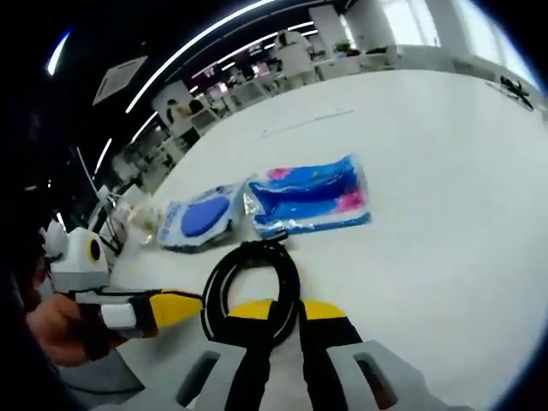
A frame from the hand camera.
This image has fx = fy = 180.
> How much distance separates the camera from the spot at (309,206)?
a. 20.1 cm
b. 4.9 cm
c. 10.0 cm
a
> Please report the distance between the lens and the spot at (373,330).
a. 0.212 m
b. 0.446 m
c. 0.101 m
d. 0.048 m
c
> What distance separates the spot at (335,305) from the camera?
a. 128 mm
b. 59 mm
a
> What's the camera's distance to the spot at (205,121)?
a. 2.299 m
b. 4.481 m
a
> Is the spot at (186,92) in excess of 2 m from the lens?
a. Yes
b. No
a
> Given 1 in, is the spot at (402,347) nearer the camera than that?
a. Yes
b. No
b
